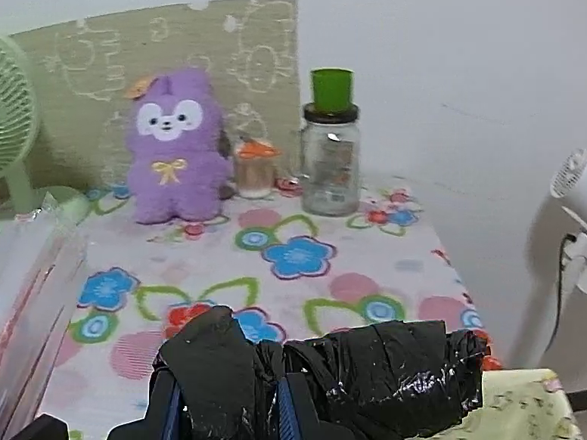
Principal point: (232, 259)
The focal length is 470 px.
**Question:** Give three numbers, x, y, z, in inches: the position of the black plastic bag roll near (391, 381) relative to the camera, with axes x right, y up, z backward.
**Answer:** 1.8, -1.2, -4.8

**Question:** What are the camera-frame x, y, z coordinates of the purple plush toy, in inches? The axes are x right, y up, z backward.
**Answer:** -2.7, 5.0, -23.3

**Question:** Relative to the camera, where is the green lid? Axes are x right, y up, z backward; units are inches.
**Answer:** 4.8, 8.7, -20.3

